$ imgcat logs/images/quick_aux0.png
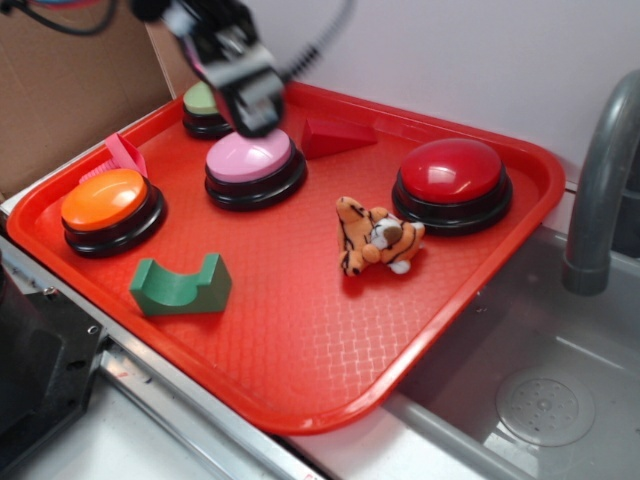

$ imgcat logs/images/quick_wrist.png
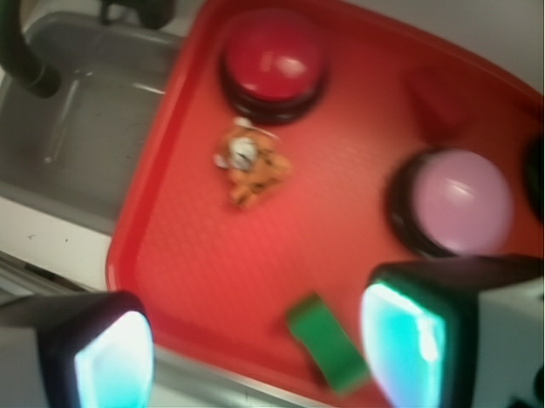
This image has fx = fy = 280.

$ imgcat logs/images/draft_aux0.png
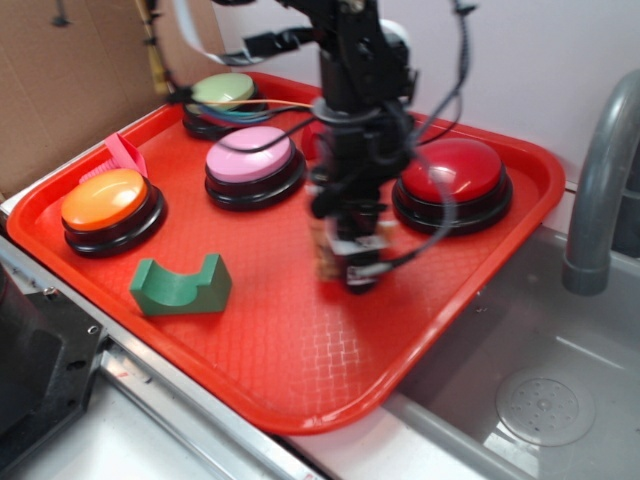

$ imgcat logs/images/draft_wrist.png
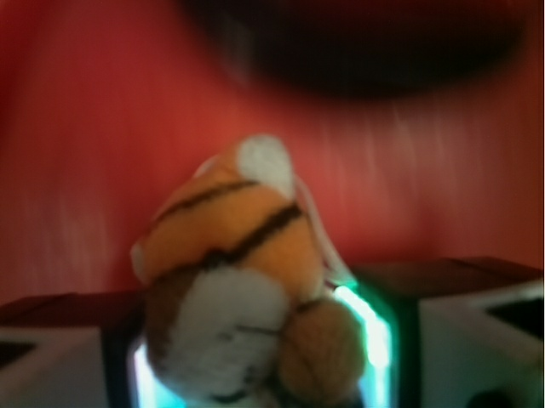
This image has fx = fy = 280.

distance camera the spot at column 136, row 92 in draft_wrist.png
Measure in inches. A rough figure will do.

It's 3 inches away.

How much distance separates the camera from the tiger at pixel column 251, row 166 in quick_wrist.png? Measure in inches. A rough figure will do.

Roughly 9 inches from the viewpoint.

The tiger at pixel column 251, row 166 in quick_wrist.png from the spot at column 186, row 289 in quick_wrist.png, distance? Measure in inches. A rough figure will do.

Estimated: 4 inches.

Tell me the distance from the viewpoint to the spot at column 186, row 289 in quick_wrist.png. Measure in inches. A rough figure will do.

Around 9 inches.

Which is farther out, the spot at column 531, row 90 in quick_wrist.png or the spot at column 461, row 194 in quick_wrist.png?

The spot at column 531, row 90 in quick_wrist.png, I'd say.

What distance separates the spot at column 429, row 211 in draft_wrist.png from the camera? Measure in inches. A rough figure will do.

Roughly 3 inches.

